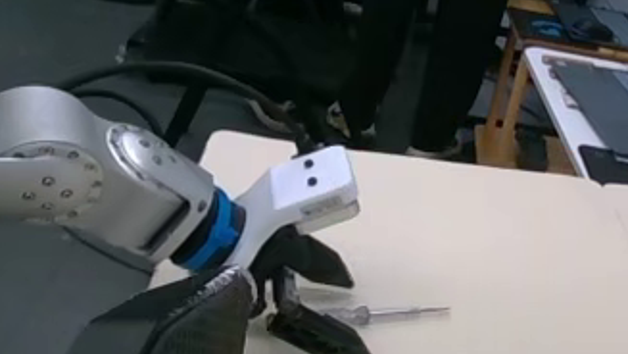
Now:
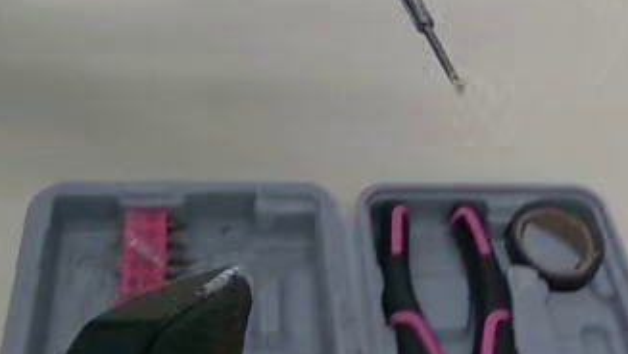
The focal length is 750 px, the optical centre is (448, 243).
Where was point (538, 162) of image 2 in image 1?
out of view
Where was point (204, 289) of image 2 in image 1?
on the gripper
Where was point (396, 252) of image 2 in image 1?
out of view
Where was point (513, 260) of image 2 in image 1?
out of view
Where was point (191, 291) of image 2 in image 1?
on the gripper
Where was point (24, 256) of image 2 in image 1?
out of view
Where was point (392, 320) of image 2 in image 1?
out of view
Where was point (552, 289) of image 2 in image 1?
out of view
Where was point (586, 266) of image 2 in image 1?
out of view
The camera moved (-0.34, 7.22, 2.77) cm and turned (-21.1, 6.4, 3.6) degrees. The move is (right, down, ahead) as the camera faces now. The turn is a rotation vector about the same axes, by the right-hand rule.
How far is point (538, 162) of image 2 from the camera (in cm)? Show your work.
Match in image 1: out of view, so can't triangulate
Depth by eye ≈ 38.0 cm
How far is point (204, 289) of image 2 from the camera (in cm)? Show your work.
Match in image 1: it moves with the camera, so can't triangulate
Depth by eye ≈ 8.7 cm
